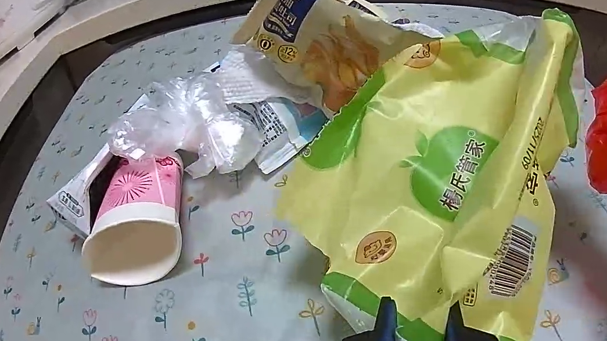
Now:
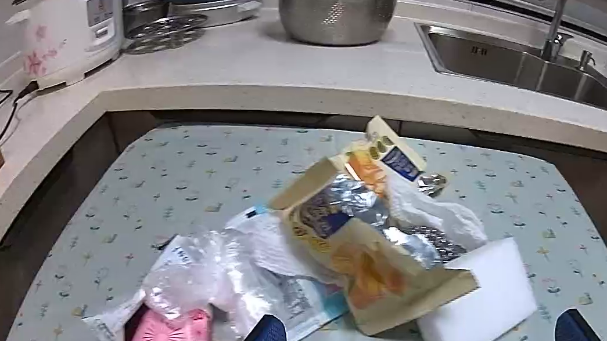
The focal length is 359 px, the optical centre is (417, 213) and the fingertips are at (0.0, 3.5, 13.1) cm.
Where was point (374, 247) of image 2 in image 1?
[345, 23]
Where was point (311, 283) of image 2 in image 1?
[283, 105]
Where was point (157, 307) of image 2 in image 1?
[122, 150]
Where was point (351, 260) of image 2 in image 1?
[322, 58]
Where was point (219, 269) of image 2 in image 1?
[186, 105]
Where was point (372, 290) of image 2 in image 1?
[348, 81]
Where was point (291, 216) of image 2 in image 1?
[255, 36]
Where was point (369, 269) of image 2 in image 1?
[342, 59]
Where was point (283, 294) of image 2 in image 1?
[255, 123]
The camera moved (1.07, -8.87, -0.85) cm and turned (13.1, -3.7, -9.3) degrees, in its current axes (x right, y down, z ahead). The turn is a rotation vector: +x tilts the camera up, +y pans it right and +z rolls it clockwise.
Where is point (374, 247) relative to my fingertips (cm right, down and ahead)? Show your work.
Match in image 1: (345, 23)
Lens distortion: too large to triangulate
Depth by eye ≈ 21.0 cm
Right of the camera = (x − centre x) × depth / focal length = (374 − 417) × 21.0 / 359 = -2.5 cm
Down from the camera = (y − centre y) × depth / focal length = (247 − 213) × 21.0 / 359 = 2.0 cm
From the fingertips = (right, down, depth) − fingertips = (-2.5, 2.0, 21.0) − (0.0, 3.5, 13.1) = (-2.5, -1.5, 7.9) cm
Would closing now pinch that exact spot? no
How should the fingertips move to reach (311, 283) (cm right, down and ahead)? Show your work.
Match in image 1: (283, 105)
Lens distortion: too large to triangulate
Depth by eye ≈ 26.3 cm
Right of the camera ≈ -8.2 cm
Down from the camera ≈ 5.5 cm
From the fingertips = (right, down, depth) − fingertips = (-8.2, 5.5, 26.3) − (0.0, 3.5, 13.1) = (-8.2, 2.0, 13.2) cm
Would closing now pinch that exact spot? no
